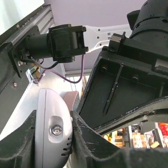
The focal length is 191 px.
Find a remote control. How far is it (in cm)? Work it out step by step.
Position in the image: (52, 138)
Endpoints: (34, 133), (71, 133)
Size in the image = 71 - 34 = 37 px
Physical size ~ 1.8 cm
Depth = focal length * physical size / size in the image = 191 * 1.8 / 37 = 9.3 cm
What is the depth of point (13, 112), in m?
0.416
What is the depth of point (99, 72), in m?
0.184
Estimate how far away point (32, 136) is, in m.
0.095
